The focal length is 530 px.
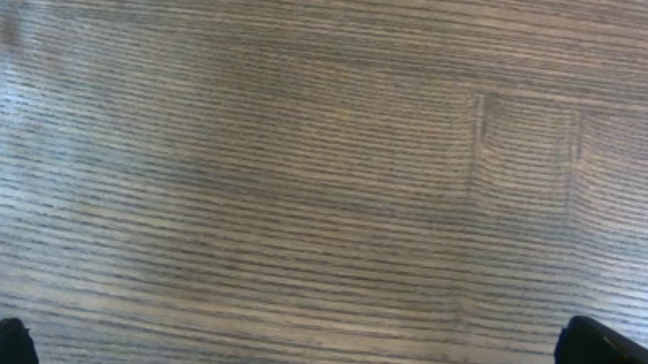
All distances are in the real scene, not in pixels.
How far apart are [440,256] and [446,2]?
0.09m

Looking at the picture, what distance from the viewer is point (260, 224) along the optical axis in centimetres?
17.4

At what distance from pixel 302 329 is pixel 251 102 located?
0.08m

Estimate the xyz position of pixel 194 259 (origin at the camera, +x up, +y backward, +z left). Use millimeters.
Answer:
(-25, -170, 42)

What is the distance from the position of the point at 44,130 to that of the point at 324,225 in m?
0.10

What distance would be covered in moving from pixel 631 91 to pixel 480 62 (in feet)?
0.19

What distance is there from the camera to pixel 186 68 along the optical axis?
0.585ft

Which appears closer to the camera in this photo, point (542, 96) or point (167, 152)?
point (167, 152)

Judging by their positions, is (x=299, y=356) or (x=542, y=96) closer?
(x=299, y=356)

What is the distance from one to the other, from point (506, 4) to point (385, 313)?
0.400ft

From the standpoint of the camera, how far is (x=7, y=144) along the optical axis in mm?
167

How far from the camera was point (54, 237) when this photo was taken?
16.5 cm

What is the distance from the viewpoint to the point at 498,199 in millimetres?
186

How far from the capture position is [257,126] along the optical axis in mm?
179

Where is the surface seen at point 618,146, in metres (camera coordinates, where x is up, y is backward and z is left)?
(0.013, -0.194, -0.107)

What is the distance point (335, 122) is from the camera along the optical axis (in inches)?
7.18

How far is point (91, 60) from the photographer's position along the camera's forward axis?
174 mm

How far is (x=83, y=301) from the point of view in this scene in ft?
0.54

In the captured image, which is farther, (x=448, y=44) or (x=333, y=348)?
(x=448, y=44)

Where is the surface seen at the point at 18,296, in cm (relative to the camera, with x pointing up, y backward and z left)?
(-3.6, -16.1, 9.6)

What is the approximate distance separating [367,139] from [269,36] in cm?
5.1
